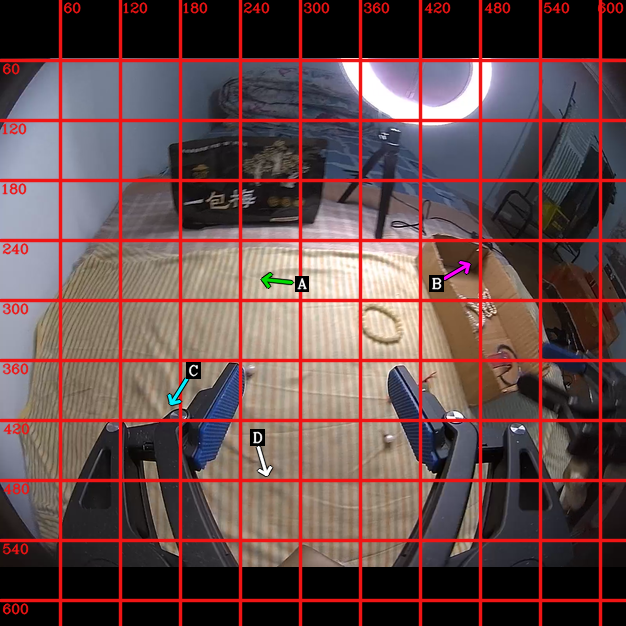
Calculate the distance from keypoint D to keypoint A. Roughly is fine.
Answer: 228 millimeters
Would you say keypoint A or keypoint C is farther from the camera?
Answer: Keypoint A
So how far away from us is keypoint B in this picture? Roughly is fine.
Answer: 396 millimeters
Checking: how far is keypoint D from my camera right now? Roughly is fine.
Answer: 177 millimeters
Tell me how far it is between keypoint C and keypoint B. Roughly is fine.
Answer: 517 millimeters
